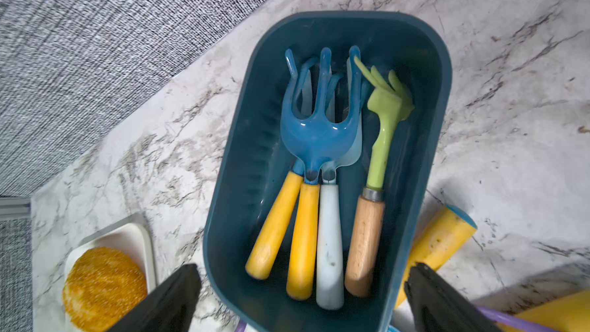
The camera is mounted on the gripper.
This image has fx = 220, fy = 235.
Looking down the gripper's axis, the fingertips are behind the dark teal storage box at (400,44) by 12.9 centimeters.
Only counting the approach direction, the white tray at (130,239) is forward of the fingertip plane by 18.5 centimeters.
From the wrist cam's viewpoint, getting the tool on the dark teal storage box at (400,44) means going up.
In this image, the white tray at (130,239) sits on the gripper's left.
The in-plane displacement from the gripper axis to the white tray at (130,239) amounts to 26.8 centimeters left and 17.6 centimeters down.
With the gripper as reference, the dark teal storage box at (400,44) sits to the right.
